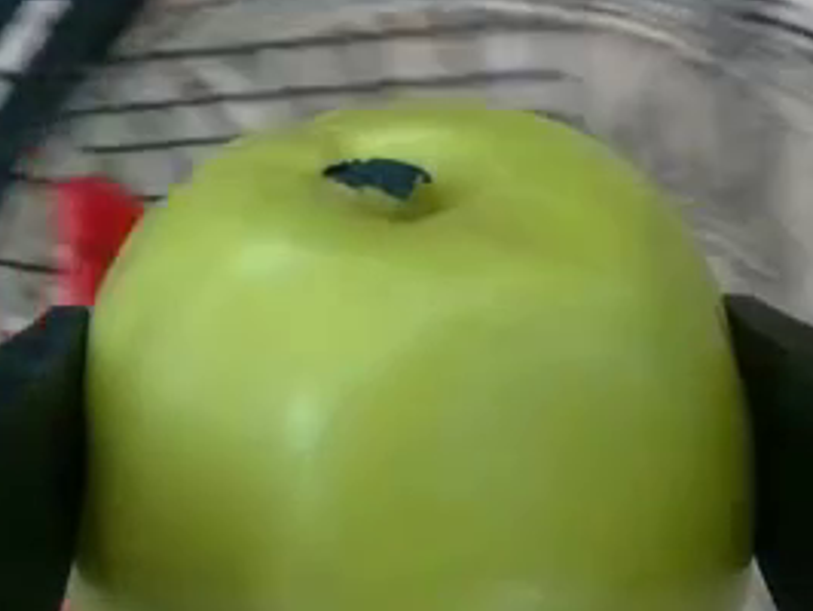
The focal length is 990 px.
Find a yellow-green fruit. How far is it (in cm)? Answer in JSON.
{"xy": [423, 462], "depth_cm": 7.4}
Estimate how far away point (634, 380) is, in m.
0.078
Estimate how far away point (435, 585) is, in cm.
7.4
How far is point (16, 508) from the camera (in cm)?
8.1
